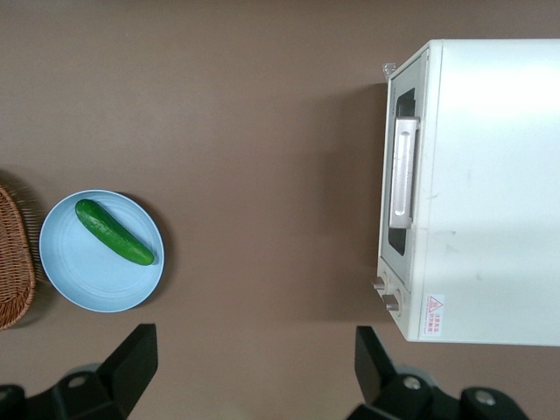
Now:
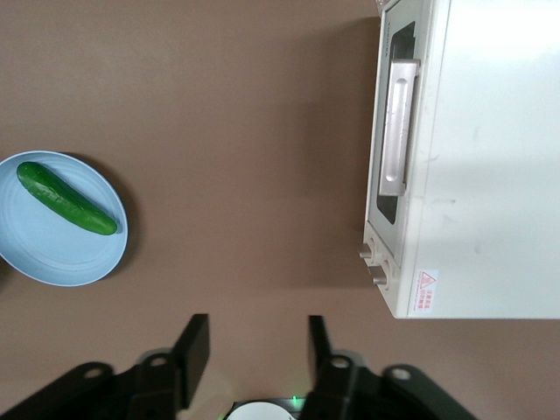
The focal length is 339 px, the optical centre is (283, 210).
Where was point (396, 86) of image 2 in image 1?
[401, 137]
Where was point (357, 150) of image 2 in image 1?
[370, 194]
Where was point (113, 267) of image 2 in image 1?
[147, 296]
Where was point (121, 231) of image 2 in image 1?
[157, 262]
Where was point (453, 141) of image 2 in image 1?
[450, 181]
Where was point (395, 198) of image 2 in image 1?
[404, 231]
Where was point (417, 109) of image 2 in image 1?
[419, 156]
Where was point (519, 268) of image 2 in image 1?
[518, 294]
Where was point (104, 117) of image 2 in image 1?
[152, 162]
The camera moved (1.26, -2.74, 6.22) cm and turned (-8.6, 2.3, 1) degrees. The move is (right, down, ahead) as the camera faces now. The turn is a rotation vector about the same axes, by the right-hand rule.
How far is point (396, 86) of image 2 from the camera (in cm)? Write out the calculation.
Match in image 1: (401, 137)
Lens distortion: small
Without the rotation = (401, 137) rotated by (8.6, -2.3, -1) degrees = (389, 81)
Shift in x = 389 - 396 = -7 px, too small to triangulate
Depth by eye ≈ 32.1 cm
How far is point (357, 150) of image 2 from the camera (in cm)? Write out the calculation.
Match in image 1: (370, 194)
Lens distortion: small
Without the rotation = (370, 194) rotated by (8.6, -2.3, -1) degrees = (356, 141)
Shift in y = 141 - 150 = -9 px, too small to triangulate
Depth by eye ≈ 53.2 cm
